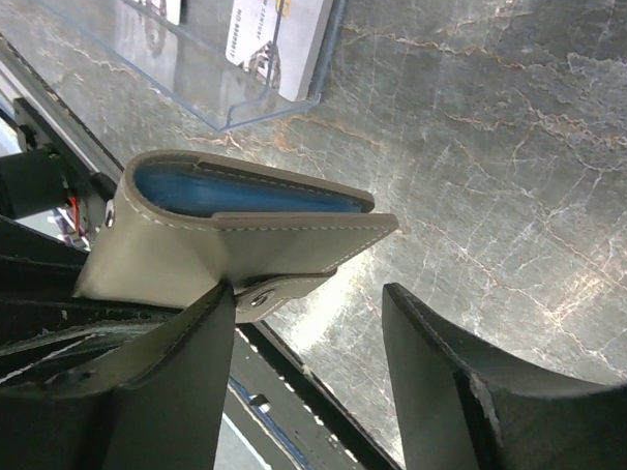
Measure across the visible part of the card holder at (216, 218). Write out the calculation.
Actual size ≈ 7.0 cm
Opposite edges: (106, 219), (350, 258)
Size in the image = √((350 − 106)² + (258 − 219)²) = 247 px
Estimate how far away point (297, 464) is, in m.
0.374
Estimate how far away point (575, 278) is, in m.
0.180
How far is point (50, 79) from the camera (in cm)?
42.8
